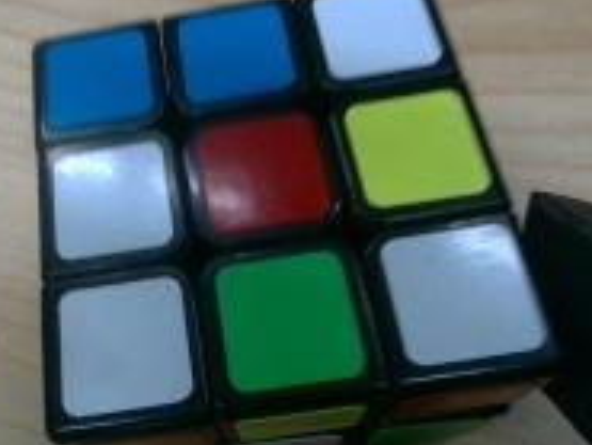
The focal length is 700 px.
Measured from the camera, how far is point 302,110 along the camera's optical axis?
0.254 ft

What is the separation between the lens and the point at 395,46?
8.2cm

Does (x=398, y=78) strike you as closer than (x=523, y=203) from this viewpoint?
Yes

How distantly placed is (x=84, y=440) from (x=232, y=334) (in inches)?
0.66

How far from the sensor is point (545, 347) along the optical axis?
0.229ft

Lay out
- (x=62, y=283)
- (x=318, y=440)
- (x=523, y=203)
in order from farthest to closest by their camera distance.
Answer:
(x=523, y=203)
(x=318, y=440)
(x=62, y=283)

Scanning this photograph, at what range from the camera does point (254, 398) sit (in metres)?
0.071

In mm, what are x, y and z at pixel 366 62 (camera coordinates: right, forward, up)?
(8, 81, 18)

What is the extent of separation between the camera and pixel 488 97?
158mm

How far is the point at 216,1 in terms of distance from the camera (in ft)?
0.551

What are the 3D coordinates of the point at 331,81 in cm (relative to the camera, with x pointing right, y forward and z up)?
(0.4, 7.9, 1.6)

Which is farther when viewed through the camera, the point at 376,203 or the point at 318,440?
the point at 318,440

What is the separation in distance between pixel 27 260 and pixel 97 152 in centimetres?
7.7

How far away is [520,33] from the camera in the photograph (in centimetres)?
16.4

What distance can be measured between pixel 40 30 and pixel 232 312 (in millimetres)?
126

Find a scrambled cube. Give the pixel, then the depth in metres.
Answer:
(283,232), 0.072 metres

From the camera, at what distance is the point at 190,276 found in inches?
2.73
